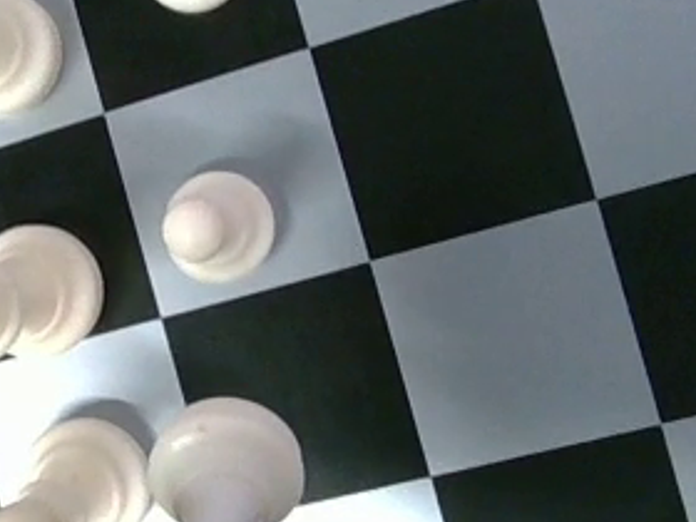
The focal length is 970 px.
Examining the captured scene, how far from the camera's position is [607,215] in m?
0.138

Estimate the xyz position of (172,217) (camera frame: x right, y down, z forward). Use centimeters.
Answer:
(-2.2, -0.5, 11.8)

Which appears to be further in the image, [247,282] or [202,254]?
[247,282]

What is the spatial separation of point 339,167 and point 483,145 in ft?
0.066

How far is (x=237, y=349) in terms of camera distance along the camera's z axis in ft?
0.463

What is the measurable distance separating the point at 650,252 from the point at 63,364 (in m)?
0.085

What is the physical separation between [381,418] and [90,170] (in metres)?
0.056

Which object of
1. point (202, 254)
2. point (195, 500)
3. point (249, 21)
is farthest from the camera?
point (249, 21)

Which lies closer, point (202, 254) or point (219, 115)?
point (202, 254)

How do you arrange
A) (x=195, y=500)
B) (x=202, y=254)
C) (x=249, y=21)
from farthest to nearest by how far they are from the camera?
(x=249, y=21)
(x=202, y=254)
(x=195, y=500)

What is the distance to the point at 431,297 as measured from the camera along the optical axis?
0.140 m

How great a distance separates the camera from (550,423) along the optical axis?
0.459 ft

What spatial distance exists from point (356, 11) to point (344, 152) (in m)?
0.020

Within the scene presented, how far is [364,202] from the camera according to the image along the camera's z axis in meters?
0.139

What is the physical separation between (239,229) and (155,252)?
1.7cm

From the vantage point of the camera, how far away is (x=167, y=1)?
0.135 m

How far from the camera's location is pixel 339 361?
0.141m

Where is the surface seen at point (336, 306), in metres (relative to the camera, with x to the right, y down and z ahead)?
(-0.002, 0.007, 0.140)

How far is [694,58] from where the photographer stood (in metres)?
0.137

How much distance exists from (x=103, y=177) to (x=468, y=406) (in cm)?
6.2

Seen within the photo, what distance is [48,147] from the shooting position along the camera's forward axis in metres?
0.141

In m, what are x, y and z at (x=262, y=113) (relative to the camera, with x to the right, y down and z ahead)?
(-0.013, -0.021, 0.140)

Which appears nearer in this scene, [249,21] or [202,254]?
[202,254]
